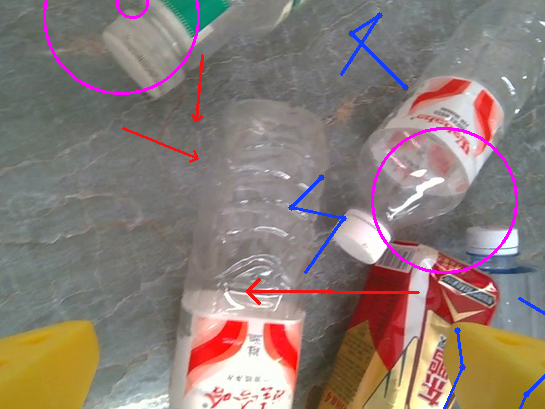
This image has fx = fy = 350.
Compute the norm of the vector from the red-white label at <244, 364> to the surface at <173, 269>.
75 mm.
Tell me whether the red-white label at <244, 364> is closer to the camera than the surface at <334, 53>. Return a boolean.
True
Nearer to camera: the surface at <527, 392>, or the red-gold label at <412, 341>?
The surface at <527, 392>.
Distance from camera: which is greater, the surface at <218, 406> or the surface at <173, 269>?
The surface at <173, 269>.
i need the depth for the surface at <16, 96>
181 mm.
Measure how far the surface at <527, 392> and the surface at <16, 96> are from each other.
235 mm.
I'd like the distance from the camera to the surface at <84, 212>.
192 mm.
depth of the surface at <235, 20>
181 mm.
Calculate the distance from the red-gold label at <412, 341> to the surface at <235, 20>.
200 mm.
